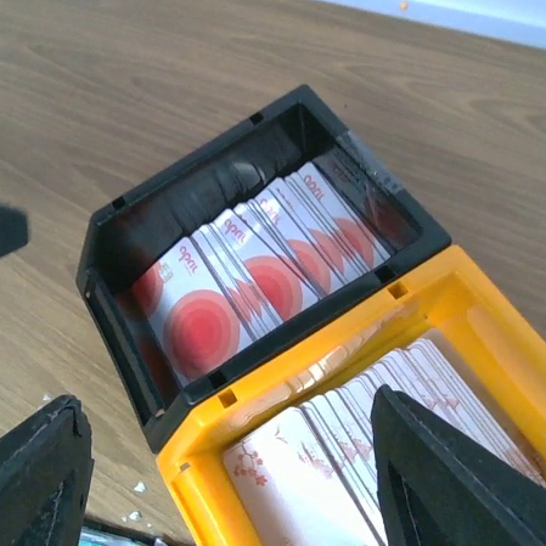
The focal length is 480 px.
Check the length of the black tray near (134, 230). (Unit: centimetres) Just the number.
17.6

